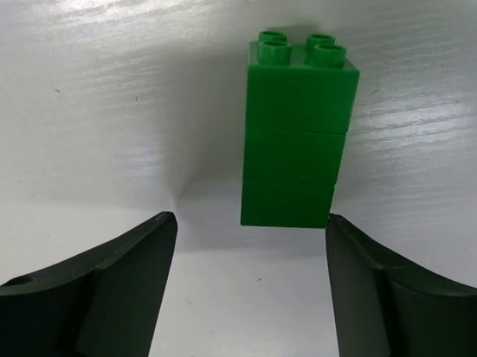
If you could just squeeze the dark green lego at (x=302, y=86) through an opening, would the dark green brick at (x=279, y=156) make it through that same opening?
yes
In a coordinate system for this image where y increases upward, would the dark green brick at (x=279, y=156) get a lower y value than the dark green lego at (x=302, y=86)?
yes
